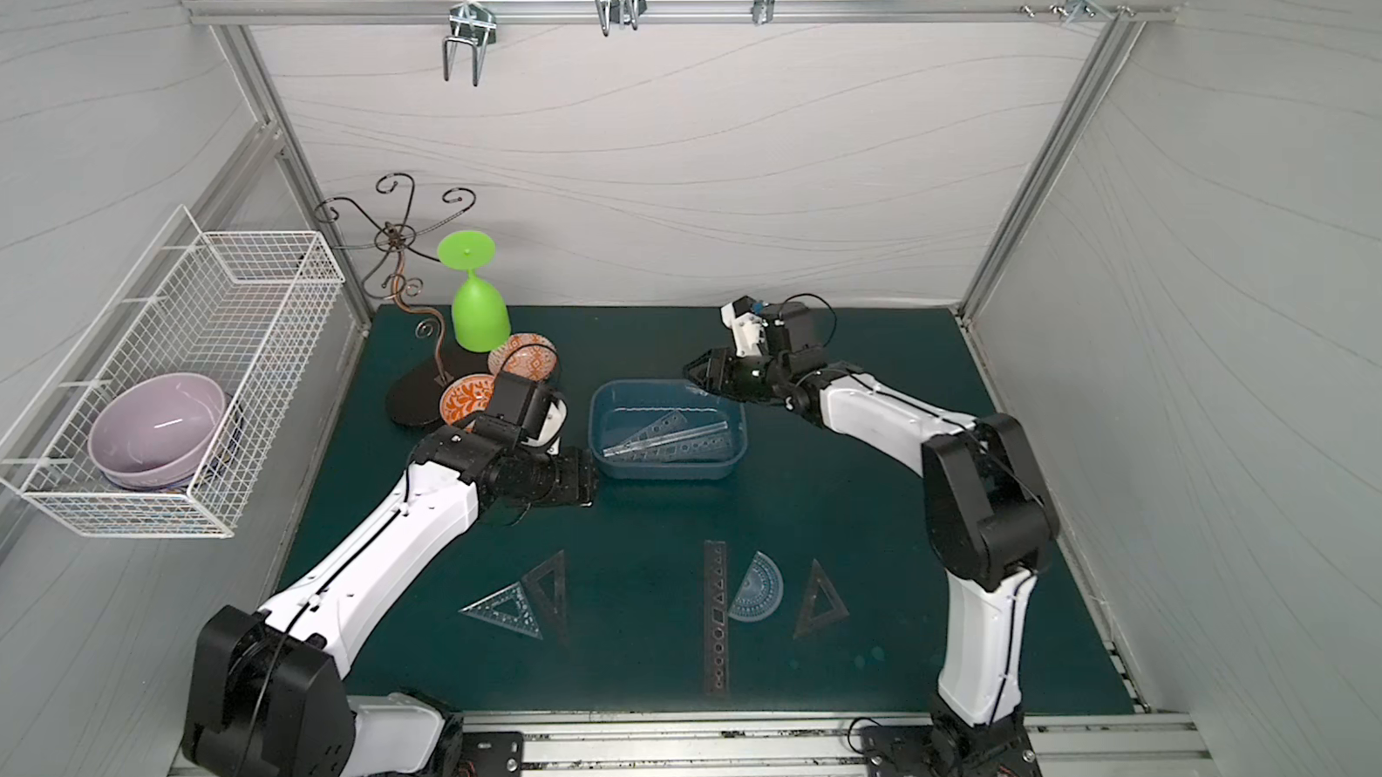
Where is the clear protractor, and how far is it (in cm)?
(762, 586), 89.0 cm
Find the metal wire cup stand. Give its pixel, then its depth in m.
(415, 396), 1.074 m
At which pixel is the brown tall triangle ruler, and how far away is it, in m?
(548, 581), 0.895 m
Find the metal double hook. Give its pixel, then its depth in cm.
(471, 22), 79.4 cm
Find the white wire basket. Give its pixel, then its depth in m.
(171, 410), 0.626 m
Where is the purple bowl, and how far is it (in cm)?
(153, 433), 62.3 cm
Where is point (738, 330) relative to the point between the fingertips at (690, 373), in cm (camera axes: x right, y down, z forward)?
6.4, -6.1, -6.1
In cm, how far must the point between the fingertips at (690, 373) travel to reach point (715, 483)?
18.1
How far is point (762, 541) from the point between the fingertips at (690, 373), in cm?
27.0
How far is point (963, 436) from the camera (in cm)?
58.2
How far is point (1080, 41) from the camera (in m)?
0.883
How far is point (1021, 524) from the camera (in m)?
0.549
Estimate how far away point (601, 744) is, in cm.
77.7
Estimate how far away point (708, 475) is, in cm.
100.6
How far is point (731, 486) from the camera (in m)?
1.002
